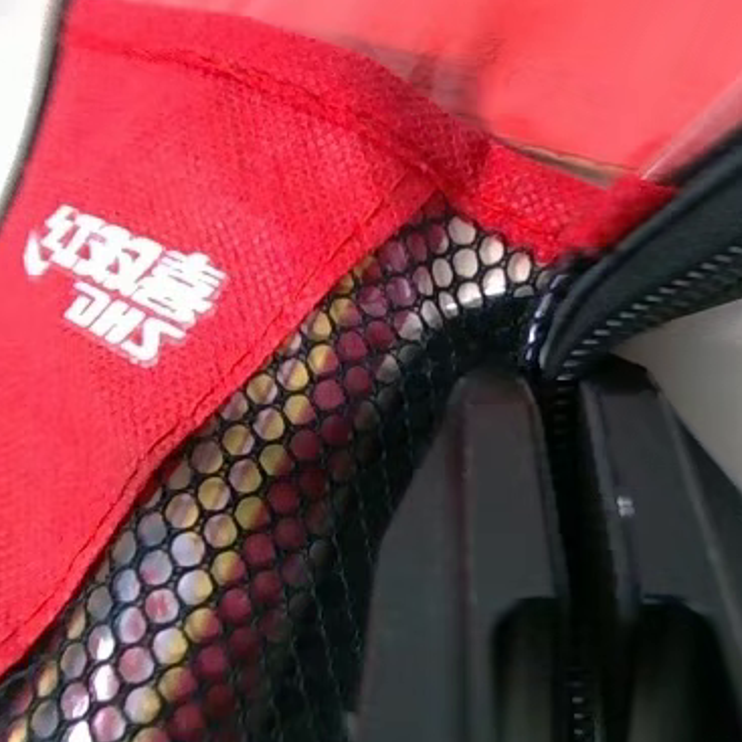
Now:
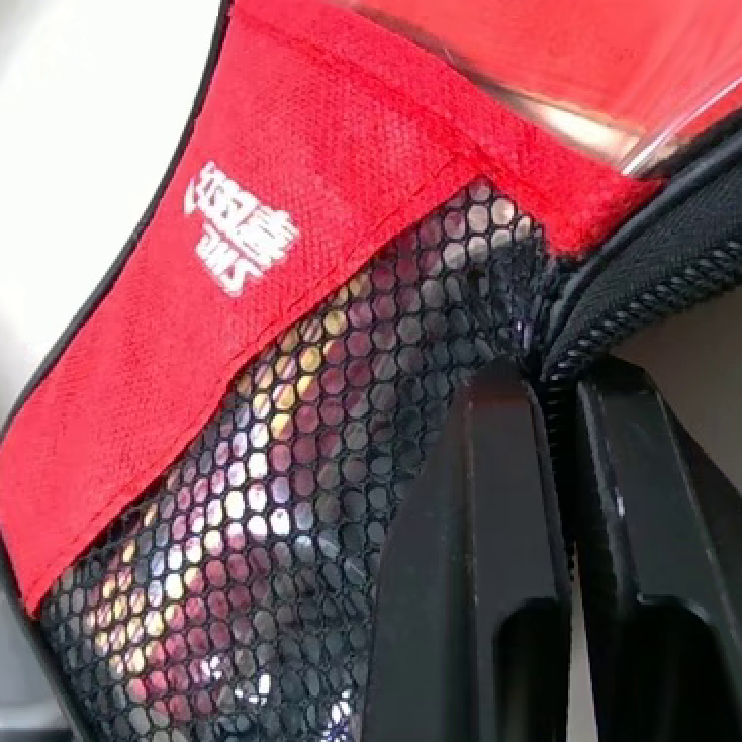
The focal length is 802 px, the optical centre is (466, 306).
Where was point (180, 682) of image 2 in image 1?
out of view
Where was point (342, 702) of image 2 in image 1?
out of view
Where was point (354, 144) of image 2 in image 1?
moved
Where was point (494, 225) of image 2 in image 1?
moved
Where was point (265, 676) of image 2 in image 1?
out of view
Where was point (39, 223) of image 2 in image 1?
out of view
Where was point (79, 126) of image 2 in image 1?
out of view
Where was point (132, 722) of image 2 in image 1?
out of view
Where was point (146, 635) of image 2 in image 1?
out of view
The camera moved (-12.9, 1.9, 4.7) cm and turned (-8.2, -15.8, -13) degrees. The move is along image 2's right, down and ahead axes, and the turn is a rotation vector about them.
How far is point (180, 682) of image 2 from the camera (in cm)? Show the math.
Same point in image 1: out of view, so can't triangulate
Depth by eye ≈ 11.3 cm
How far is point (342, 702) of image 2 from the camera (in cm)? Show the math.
Same point in image 1: out of view, so can't triangulate
Depth by eye ≈ 10.1 cm
